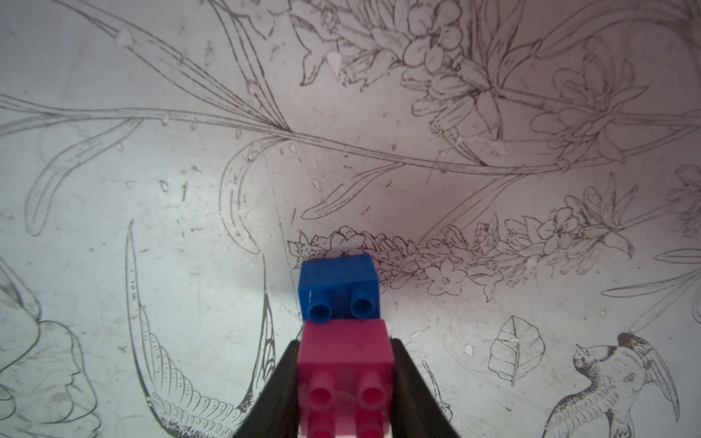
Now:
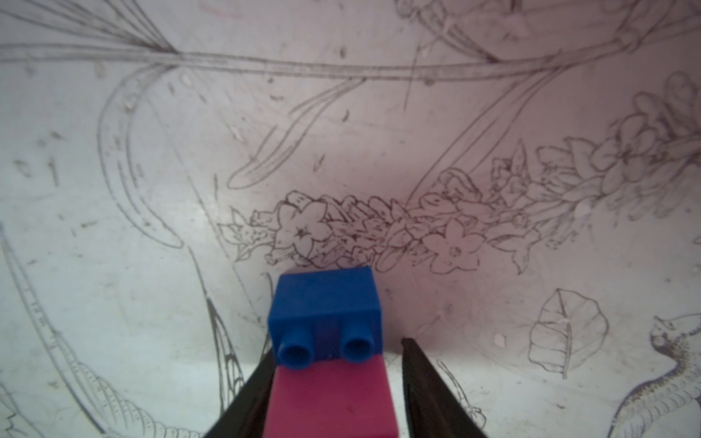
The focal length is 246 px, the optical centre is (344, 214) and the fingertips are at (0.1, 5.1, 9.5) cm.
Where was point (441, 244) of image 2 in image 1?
[437, 274]
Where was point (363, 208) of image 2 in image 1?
[389, 243]
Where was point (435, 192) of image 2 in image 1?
[438, 239]
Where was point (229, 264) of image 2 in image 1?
[288, 270]
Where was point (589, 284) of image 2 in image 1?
[533, 315]
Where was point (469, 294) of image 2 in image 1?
[452, 312]
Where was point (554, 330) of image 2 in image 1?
[507, 346]
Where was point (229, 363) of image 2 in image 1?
[268, 346]
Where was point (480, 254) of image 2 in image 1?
[462, 284]
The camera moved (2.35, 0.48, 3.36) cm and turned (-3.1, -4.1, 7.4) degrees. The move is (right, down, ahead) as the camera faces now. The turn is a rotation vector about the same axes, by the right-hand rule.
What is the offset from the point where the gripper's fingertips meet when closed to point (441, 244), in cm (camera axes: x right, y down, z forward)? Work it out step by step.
In image 1: (437, 274)
Lens distortion: small
Without the rotation = (437, 274) rotated by (3.1, 4.1, -7.4) degrees = (463, 248)
Shift in x = 463 − 441 = 22 px
Pixels from centre = 463 − 344 = 119 px
Depth = (focal length × move right − pixels from centre × move ahead) ÷ shift = (246 × 2.35 − 119 × 3.36) ÷ 22 = (578.1 − 399.84) ÷ 22 = 178.26 ÷ 22 = 8.1 cm
Right of the camera = (x − centre x) × depth ÷ focal length = (441 − 344) × 8.1 ÷ 246 = 3.2 cm
Down from the camera = (y − centre y) × depth ÷ focal length = (244 − 214) × 8.1 ÷ 246 = 1.0 cm
Offset = (right, down, depth) − fingertips = (3.2, 1.0, 8.1) − (0.1, 5.1, 9.5) = (3.1, -4.1, -1.4) cm
Would closing now pinch that exact spot? no
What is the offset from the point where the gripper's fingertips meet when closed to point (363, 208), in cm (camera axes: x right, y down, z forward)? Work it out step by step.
In image 1: (389, 243)
Lens distortion: small
Without the rotation = (389, 243) rotated by (3.1, 4.1, -7.4) degrees = (410, 223)
Shift in x = 410 − 363 = 47 px
Pixels from centre = 410 − 344 = 66 px
Depth = (focal length × move right − pixels from centre × move ahead) ÷ shift = (246 × 2.35 − 66 × 3.36) ÷ 47 = (578.1 − 221.76) ÷ 47 = 356.34 ÷ 47 = 7.6 cm
Right of the camera = (x − centre x) × depth ÷ focal length = (363 − 344) × 7.6 ÷ 246 = 0.6 cm
Down from the camera = (y − centre y) × depth ÷ focal length = (208 − 214) × 7.6 ÷ 246 = -0.2 cm
Offset = (right, down, depth) − fingertips = (0.6, -0.2, 7.6) − (0.1, 5.1, 9.5) = (0.5, -5.3, -1.9) cm
Would closing now pinch that exact spot? no
